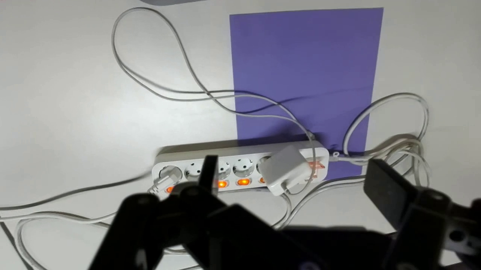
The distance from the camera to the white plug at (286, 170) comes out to 42.4cm.
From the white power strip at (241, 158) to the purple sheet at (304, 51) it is 21.5cm.
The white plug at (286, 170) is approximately 7.1cm in width.
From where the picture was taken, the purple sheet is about 47.1cm away.
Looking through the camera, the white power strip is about 49.1cm away.
